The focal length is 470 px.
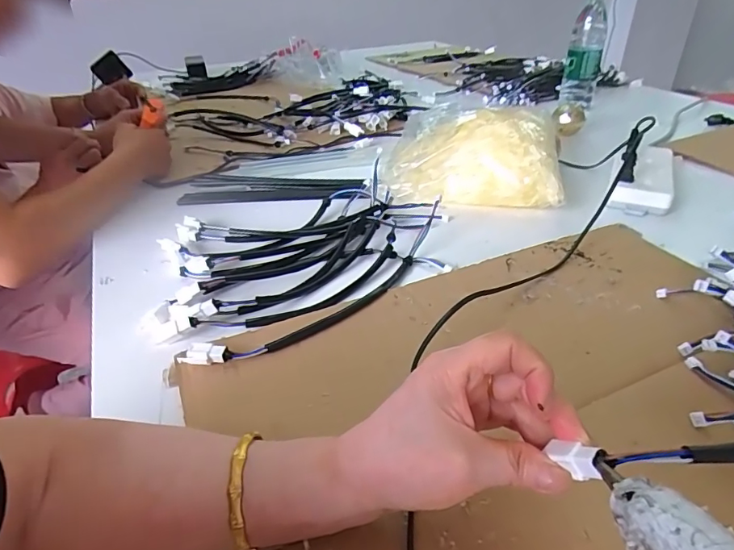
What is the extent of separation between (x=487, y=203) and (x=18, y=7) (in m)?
0.68

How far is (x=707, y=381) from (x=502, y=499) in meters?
0.20

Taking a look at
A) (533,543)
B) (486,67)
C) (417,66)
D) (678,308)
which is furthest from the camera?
(417,66)

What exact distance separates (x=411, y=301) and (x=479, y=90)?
34.65 inches

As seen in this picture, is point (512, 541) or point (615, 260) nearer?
point (512, 541)

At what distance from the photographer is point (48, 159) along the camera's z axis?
0.77 meters

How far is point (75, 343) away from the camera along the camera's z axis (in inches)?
35.36

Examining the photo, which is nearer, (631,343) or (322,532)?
(322,532)

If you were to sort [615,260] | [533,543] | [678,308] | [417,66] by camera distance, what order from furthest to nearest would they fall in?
[417,66]
[615,260]
[678,308]
[533,543]

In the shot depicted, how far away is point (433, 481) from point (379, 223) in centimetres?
38.2

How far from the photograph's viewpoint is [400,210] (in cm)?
59.7

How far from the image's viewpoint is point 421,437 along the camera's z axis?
0.23 metres

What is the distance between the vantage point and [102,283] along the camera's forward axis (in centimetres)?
49.9

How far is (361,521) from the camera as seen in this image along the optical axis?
0.801 feet

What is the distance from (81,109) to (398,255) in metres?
0.95

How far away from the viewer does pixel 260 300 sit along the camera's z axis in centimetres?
44.5

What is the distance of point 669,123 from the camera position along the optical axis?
92.4 centimetres

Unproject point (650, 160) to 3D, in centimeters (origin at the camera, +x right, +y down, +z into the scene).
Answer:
(41.3, -16.8, 68.9)

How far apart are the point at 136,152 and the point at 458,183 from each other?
1.583 feet

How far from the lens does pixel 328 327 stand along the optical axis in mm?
418

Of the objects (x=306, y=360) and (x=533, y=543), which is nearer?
(x=533, y=543)

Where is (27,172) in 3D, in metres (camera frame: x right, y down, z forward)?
(-0.655, -0.199, 0.896)

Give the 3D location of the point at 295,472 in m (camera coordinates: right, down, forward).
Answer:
(-0.036, 0.099, 0.234)
